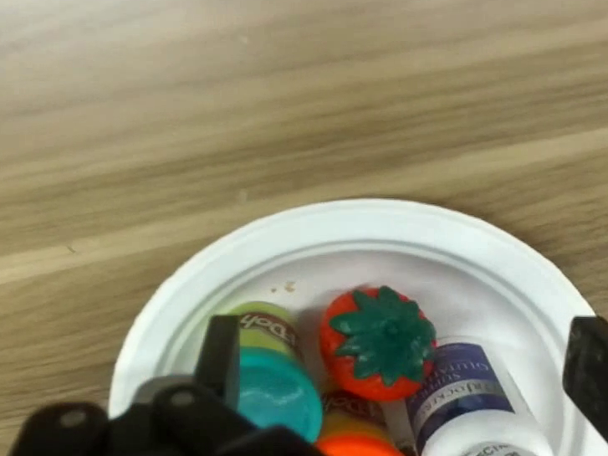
- Which way would a fan aimed from the orange toy at the white bottle at column 474, row 429 push the air, left or right as seen by the camera?
- right
- In which direction, rightward or leftward from the camera, would a sideways sweep of the white bottle at column 474, row 429 bring it into contact with the orange toy?
- leftward
